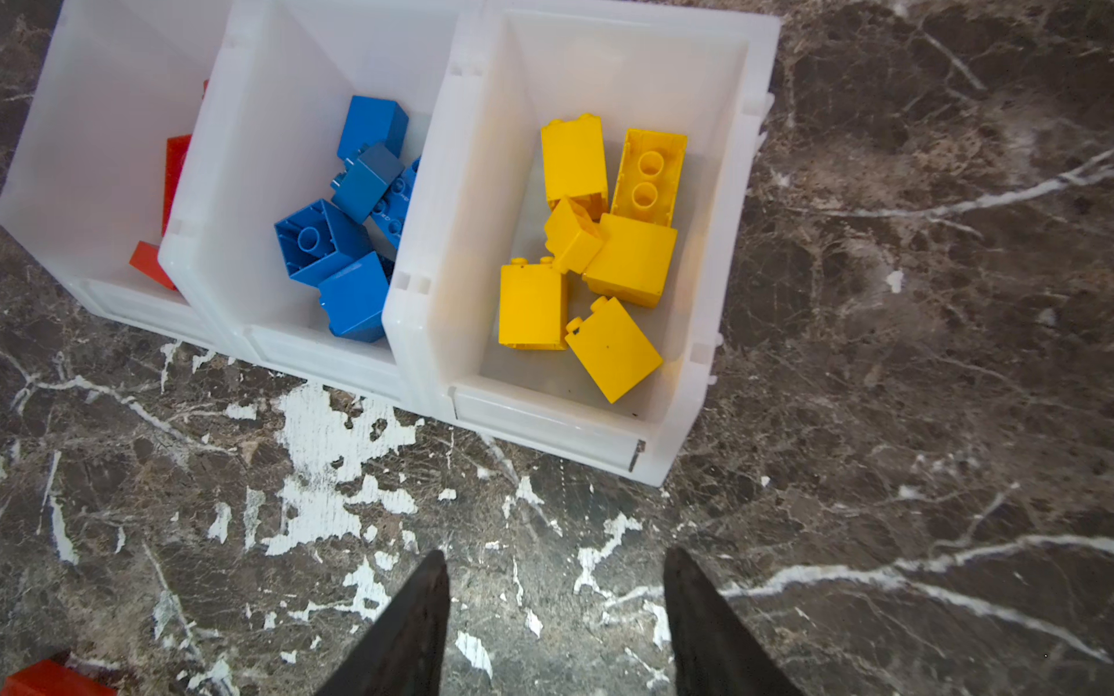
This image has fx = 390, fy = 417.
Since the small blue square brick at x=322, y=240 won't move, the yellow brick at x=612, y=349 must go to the left in the image to meet it.
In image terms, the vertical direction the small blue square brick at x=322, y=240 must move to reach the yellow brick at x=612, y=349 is down.
